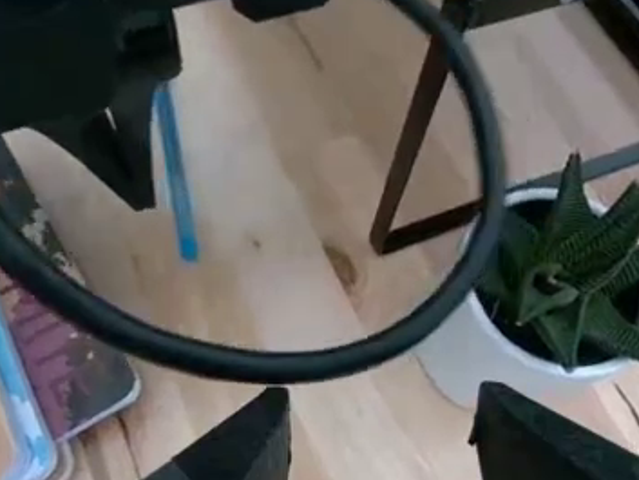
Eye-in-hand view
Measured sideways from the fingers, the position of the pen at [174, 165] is 8.8 cm left.
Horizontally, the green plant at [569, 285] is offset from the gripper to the right.
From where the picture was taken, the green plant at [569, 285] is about 19.5 cm away.
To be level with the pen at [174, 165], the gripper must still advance 20.6 cm.
